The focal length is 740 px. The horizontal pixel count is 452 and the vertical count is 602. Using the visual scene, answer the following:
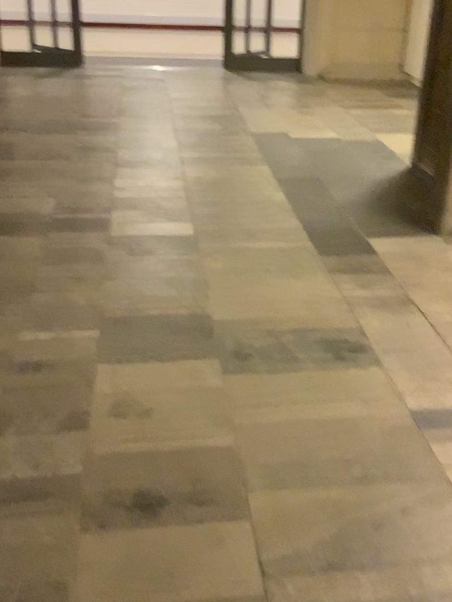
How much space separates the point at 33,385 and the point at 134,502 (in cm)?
70

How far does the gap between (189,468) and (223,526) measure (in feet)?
0.85

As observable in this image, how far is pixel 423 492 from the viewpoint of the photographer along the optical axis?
2.15m

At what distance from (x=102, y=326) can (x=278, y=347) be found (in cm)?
71

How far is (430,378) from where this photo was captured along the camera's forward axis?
8.87 feet

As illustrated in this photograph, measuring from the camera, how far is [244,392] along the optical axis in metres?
2.58

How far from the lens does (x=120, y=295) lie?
10.6 ft

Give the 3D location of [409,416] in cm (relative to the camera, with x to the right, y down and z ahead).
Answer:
(62, 39, 248)

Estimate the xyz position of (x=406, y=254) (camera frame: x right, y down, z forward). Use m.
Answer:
(0.93, -0.24, 3.77)

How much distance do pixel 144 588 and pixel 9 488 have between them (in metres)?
0.53

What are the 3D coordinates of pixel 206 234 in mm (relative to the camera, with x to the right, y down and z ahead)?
(-103, -356, 3906)

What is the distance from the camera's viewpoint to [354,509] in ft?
6.82

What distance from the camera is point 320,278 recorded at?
11.3 ft

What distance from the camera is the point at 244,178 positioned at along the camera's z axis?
4780 mm

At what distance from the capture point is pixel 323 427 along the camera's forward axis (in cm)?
242

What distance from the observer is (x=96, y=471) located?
2.19m
